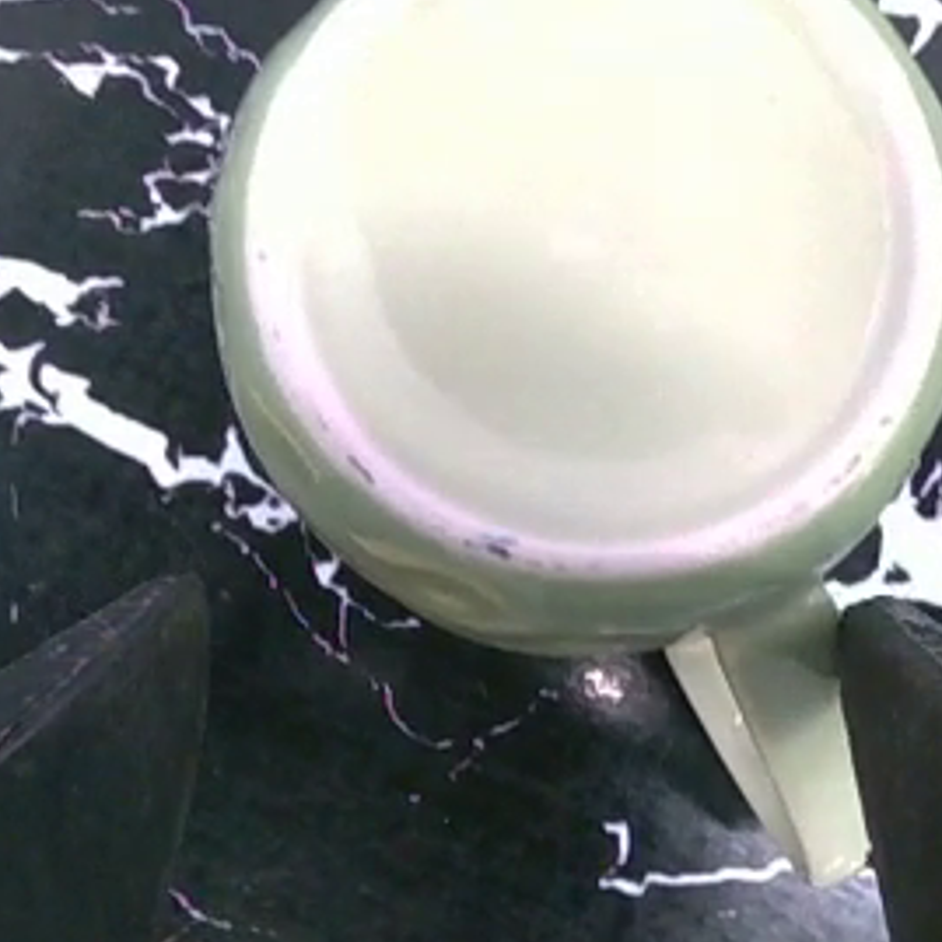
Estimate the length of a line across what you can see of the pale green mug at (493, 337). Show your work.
Physical span ≈ 7.5 cm
Edge pixels: (216, 283), (937, 425)
Span in the image = √((937 − 216)² + (425 − 283)²) = 735 px
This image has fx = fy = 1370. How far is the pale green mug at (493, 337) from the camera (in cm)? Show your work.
Distance from the camera = focal length × physical span / span in the image = 1370 × 7.5 / 735 = 14.0 cm
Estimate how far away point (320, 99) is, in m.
0.138
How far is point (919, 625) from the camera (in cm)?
13.3
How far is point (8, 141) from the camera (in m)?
0.226
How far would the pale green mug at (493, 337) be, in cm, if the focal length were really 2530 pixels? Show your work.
Distance from the camera = focal length × physical span / span in the image = 2530 × 7.5 / 735 = 25.8 cm
